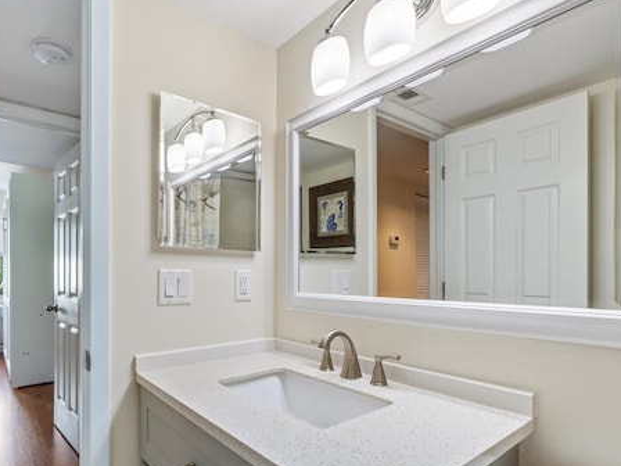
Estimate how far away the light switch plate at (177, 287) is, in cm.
127.6
